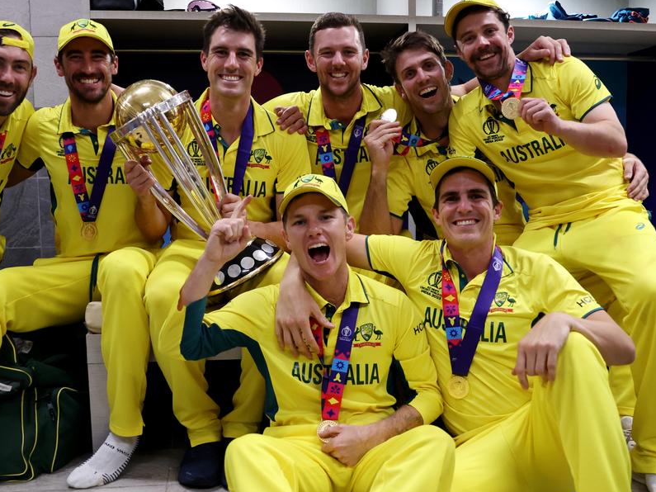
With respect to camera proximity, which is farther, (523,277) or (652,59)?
(652,59)

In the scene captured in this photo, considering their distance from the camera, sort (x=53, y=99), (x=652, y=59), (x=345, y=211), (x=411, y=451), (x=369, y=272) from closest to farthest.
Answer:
(x=411, y=451)
(x=345, y=211)
(x=369, y=272)
(x=53, y=99)
(x=652, y=59)

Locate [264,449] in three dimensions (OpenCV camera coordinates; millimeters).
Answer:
(-169, 540, 1834)

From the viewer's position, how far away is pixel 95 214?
110 inches

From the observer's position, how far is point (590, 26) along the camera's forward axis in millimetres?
4055

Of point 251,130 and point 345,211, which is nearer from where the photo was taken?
point 345,211

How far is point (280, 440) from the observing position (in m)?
1.95

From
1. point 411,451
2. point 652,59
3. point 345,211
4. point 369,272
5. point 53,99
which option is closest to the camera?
point 411,451

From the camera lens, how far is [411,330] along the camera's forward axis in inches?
86.1

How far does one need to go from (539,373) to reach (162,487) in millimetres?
1378

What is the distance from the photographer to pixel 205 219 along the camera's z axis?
7.91ft

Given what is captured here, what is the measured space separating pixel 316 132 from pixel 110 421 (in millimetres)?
1446

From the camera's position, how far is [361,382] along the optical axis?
2.14 m

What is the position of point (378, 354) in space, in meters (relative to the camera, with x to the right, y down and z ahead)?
(0.15, 0.33, 2.15)

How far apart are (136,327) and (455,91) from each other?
5.85 ft

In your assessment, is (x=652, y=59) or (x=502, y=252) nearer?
(x=502, y=252)

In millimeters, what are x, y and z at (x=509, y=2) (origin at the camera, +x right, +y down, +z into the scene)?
(1163, -1569, 4648)

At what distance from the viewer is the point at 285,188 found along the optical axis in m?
2.85

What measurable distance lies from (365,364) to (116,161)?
1.36 meters

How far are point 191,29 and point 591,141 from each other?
2.22 metres

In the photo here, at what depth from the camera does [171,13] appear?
3.58 metres

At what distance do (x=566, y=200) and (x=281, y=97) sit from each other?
1277 millimetres

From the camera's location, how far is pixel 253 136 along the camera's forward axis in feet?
9.25
